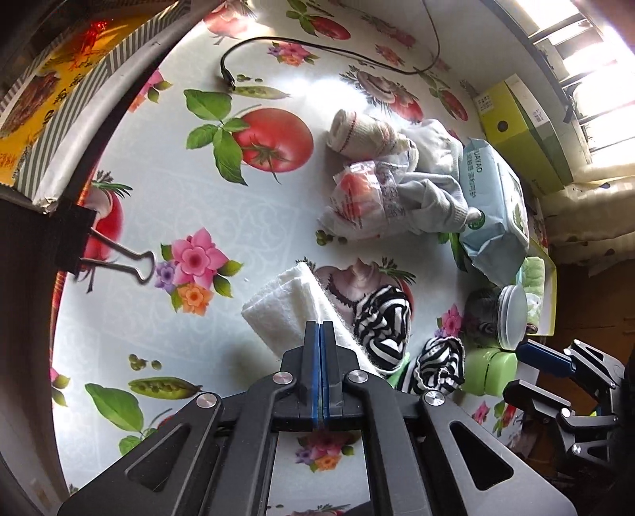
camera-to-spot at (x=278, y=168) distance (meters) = 0.18
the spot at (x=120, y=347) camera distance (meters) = 0.12
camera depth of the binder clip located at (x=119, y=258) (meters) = 0.13
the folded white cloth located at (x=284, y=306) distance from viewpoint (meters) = 0.13
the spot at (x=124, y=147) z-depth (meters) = 0.13
